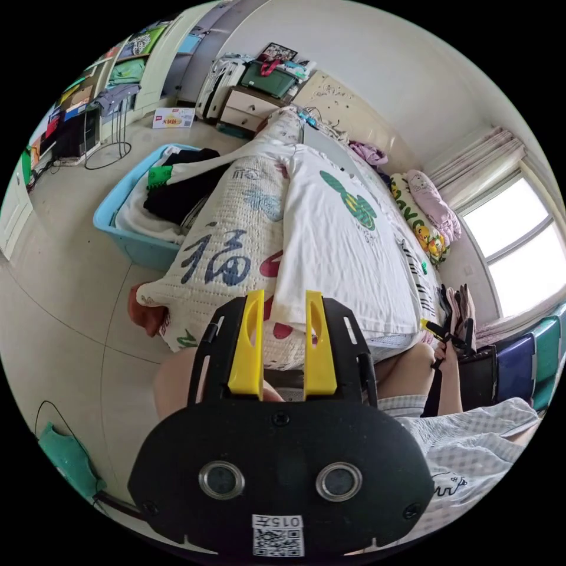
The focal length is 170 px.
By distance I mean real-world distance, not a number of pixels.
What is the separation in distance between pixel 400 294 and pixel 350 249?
0.25 m

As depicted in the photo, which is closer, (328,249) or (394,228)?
(328,249)

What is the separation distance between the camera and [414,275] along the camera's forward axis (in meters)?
0.60

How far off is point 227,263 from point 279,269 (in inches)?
2.88

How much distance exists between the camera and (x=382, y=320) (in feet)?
1.11

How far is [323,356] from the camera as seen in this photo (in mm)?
73

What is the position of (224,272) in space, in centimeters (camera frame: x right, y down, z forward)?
(-7.9, -2.1, 20.3)

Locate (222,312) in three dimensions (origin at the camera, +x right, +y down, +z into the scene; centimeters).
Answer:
(-3.9, 1.5, 9.6)

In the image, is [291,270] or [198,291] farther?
[291,270]

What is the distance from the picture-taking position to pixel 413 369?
0.41m

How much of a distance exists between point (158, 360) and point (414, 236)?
6.282 feet

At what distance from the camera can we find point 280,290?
8.54 inches

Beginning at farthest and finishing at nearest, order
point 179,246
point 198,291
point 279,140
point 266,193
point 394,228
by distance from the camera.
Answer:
point 394,228 → point 279,140 → point 179,246 → point 266,193 → point 198,291

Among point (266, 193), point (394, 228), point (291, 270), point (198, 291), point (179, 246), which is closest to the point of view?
point (198, 291)

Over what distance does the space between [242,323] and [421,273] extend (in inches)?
37.61

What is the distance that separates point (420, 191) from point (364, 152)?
2.772ft

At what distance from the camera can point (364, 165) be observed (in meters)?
1.30

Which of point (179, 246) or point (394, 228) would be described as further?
point (394, 228)

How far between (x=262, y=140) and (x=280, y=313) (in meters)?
0.66

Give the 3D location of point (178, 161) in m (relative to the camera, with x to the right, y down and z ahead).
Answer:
(-0.425, -0.502, 0.456)

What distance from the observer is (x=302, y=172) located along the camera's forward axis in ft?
1.38

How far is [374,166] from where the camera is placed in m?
1.58

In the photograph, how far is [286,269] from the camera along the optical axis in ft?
0.78
